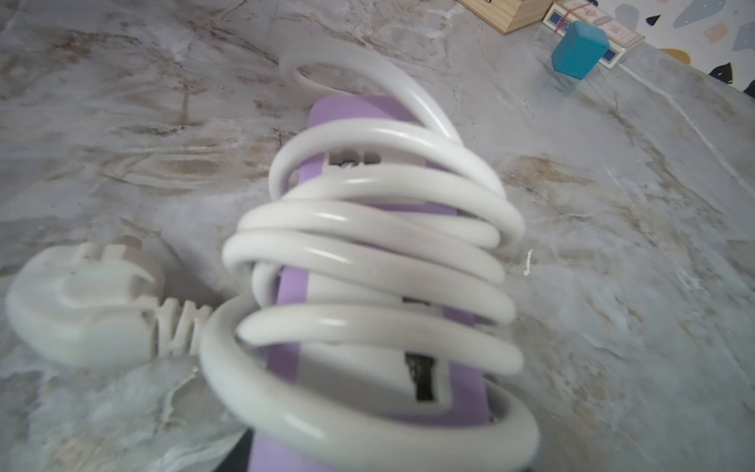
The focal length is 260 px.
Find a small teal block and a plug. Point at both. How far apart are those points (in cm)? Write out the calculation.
Small teal block: pixel (583, 46), depth ~ 23.3 cm
Plug: pixel (87, 310), depth ~ 7.9 cm
Offset across the image ~ 32.4 cm
Depth offset = 23.3 - 7.9 = 15.4 cm
Total distance = sqrt(offset across the image**2 + depth offset**2) = sqrt(32.4**2 + 15.4**2) = 35.9 cm
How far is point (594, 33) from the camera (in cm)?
23.4
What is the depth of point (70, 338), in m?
0.075
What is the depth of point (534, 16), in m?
0.279
